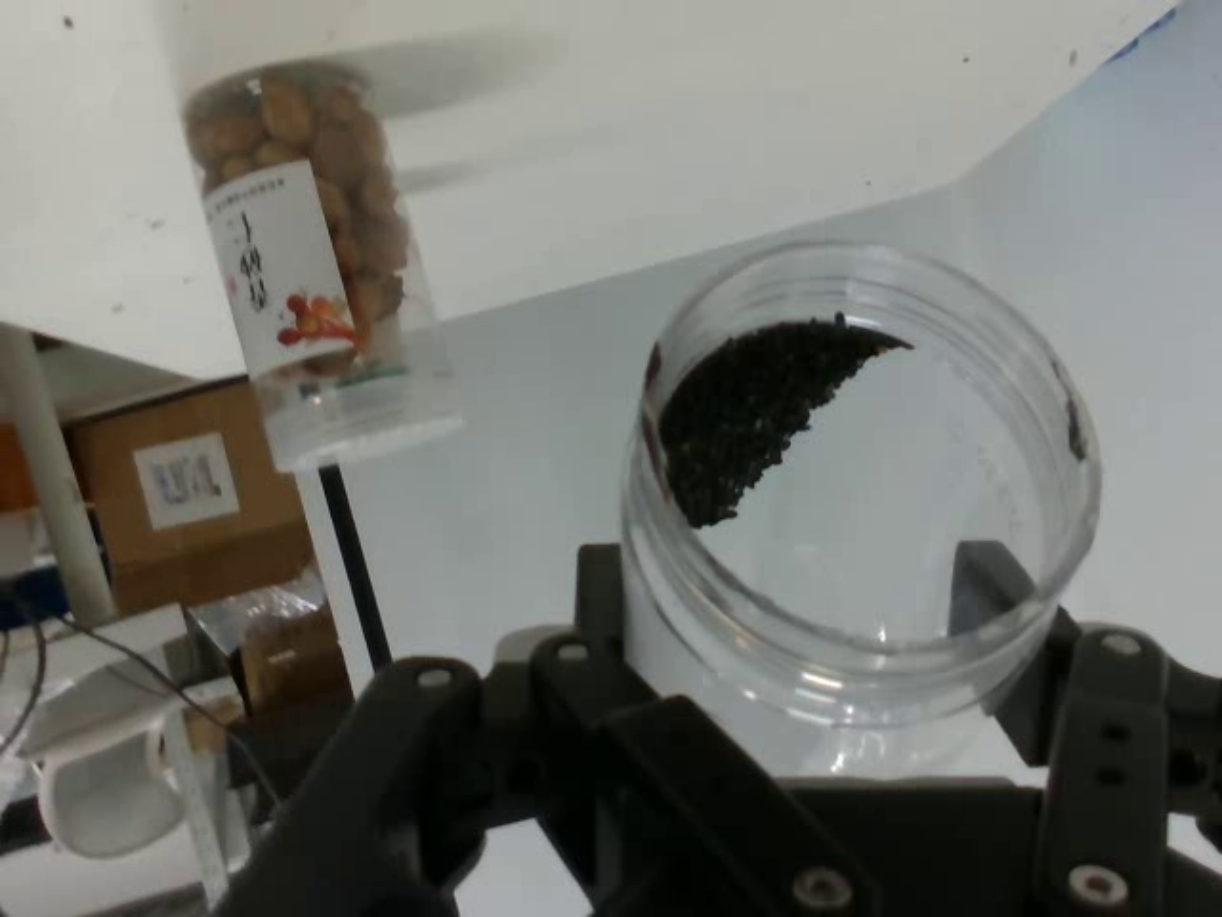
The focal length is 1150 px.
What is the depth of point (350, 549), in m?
1.035
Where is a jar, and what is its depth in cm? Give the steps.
Location: (287, 138)
Opposite edges: (226, 286), (413, 235)
Apparent size = √((413 − 226)² + (286 − 235)²) = 194 px
Actual size ≈ 6.2 cm
Depth = focal length × actual size / apparent size = 1150 × 6.2 / 194 = 36.8 cm
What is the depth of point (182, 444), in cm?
137.2
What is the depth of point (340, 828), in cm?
10.9
